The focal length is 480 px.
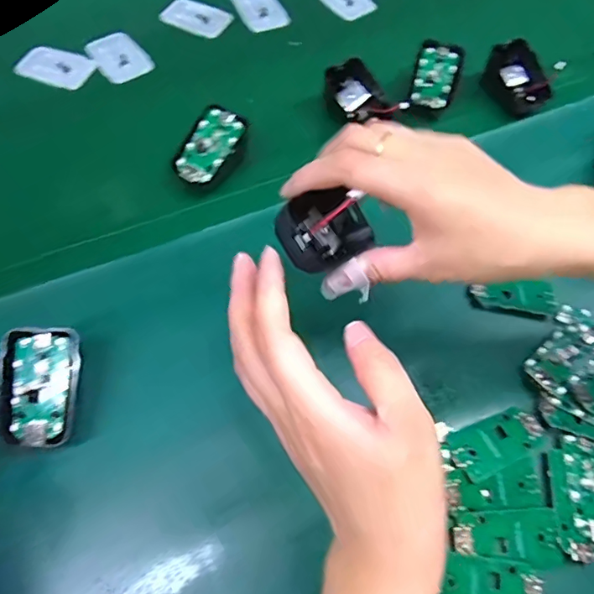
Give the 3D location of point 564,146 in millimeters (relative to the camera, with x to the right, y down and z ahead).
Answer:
(254, -143, 460)

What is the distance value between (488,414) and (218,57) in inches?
17.12

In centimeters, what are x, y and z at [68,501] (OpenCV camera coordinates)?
(-14.3, 12.8, 30.1)

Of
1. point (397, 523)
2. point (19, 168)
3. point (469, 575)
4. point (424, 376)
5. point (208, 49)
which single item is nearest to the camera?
point (397, 523)

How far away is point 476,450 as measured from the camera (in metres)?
0.304

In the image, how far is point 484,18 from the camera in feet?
2.104

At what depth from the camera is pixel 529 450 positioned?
0.305m

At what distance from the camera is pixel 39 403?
0.964 ft

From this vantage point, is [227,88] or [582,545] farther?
[227,88]

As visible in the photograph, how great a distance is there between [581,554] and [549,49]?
58.7cm

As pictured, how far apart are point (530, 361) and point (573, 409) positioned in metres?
0.040

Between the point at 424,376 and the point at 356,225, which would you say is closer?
the point at 356,225

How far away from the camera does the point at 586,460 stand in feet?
1.020

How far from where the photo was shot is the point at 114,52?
485 mm

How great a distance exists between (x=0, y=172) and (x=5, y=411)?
0.860ft

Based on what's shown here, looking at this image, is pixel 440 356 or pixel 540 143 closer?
pixel 440 356

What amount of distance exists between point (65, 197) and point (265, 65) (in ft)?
0.802

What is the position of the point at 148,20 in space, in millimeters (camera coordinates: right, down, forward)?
(-158, -295, 514)

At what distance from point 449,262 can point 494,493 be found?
15.7 cm

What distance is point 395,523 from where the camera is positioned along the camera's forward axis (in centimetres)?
18.5

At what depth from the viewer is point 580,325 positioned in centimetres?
35.7

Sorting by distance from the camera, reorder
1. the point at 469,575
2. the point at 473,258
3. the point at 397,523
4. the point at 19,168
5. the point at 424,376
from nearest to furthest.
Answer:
the point at 397,523, the point at 473,258, the point at 469,575, the point at 424,376, the point at 19,168

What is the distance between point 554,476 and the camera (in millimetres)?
304
